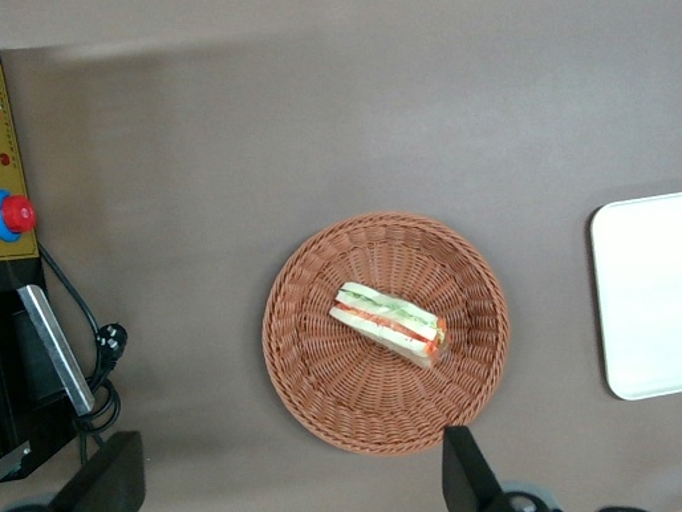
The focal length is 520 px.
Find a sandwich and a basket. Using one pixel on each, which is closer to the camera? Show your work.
Sandwich: at (389, 321), depth ≈ 56.9 cm
Basket: at (316, 378), depth ≈ 65.1 cm
Comparison: 56.9 < 65.1
Closer to the camera: sandwich
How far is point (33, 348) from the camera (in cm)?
55.3
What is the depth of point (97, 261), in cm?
64.0
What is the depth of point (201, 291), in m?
0.65
